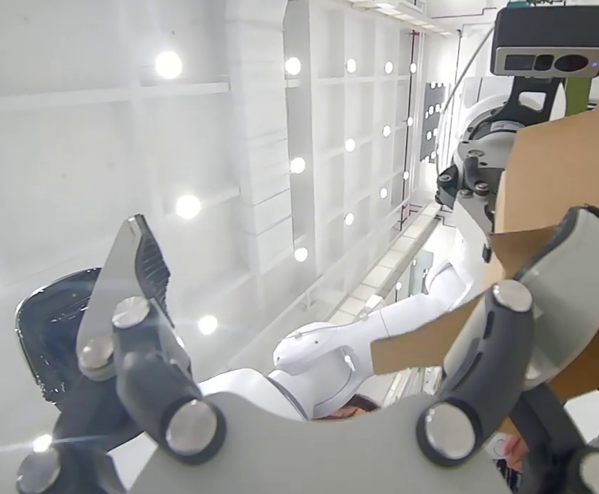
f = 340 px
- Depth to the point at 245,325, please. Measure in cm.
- about 482.1 centimetres
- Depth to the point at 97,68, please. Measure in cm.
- about 296.2 centimetres
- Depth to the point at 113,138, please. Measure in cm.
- about 324.2 centimetres
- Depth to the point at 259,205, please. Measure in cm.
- about 423.9 centimetres
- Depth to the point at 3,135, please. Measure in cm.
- about 274.7 centimetres
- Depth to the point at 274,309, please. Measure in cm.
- about 497.5 centimetres
